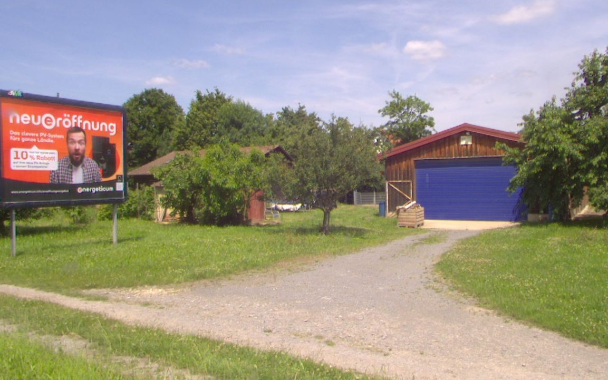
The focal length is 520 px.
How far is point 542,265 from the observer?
1095 centimetres

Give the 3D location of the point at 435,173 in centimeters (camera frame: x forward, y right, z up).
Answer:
(2813, 726, 90)

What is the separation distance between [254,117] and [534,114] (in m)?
35.6

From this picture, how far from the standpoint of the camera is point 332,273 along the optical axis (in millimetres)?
11806

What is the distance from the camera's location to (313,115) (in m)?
65.8

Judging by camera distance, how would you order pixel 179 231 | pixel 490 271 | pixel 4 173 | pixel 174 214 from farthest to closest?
pixel 174 214
pixel 179 231
pixel 4 173
pixel 490 271

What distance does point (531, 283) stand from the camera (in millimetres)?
8970

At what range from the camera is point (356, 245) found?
17.3 meters

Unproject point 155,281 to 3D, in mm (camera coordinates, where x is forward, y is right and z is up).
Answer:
(10785, -3036, -1805)

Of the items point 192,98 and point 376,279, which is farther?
point 192,98

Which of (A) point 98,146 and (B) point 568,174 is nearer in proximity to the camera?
(A) point 98,146

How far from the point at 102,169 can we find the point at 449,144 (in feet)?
59.9

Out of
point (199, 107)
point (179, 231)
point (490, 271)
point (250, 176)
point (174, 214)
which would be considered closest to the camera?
point (490, 271)

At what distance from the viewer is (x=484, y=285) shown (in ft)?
30.1

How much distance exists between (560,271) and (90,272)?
971cm

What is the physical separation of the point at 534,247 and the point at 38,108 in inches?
549

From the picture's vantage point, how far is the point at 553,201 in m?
21.1

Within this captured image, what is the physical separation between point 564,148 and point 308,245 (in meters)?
10.6

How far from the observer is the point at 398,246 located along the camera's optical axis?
56.3ft

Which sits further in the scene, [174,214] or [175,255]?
[174,214]

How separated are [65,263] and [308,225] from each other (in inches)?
471

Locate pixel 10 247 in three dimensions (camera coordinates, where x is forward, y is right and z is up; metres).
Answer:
(15.22, -8.35, -1.57)

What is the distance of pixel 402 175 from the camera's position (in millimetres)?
29006
